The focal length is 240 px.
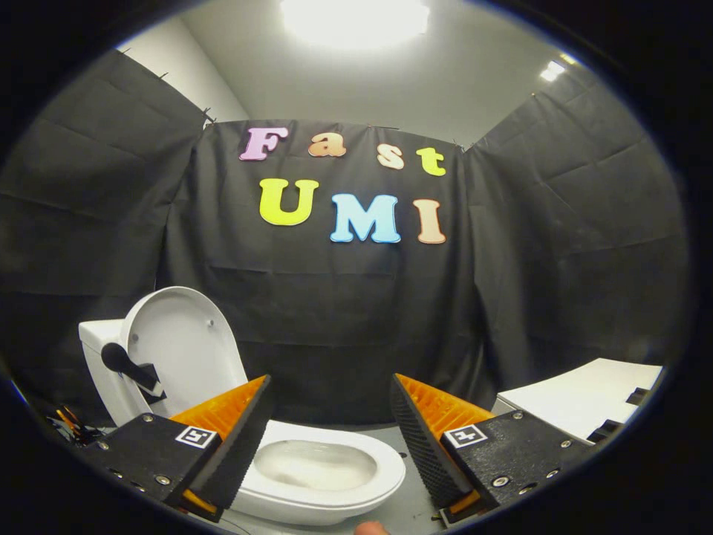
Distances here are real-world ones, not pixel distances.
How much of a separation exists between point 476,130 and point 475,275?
2.64 metres

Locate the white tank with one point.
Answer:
[98,349]

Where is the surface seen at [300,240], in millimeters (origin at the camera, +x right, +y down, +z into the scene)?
(-289, -164, 1235)

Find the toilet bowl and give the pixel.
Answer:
[321, 472]

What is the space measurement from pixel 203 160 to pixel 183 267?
0.79 m

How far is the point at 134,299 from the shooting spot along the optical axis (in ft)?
2.45

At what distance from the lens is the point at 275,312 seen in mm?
1112

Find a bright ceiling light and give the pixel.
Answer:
(355, 18)

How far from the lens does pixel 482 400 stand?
92.1cm

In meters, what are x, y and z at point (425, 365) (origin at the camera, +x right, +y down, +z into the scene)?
(0.391, 0.618, 1.213)

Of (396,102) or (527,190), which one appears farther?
(396,102)

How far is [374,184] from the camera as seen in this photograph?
142.2 cm

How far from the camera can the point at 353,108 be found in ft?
8.36

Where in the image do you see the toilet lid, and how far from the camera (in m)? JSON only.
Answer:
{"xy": [183, 346], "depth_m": 0.377}

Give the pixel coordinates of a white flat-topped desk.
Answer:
(587,397)

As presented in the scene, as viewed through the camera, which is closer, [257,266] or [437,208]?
[257,266]

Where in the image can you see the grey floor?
(405, 508)

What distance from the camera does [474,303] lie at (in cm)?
122.1

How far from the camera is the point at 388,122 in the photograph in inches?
105.39

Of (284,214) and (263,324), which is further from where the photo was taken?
(284,214)

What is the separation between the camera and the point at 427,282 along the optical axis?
1.30 m

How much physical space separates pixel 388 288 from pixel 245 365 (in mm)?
858

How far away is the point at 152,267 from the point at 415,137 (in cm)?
203.2
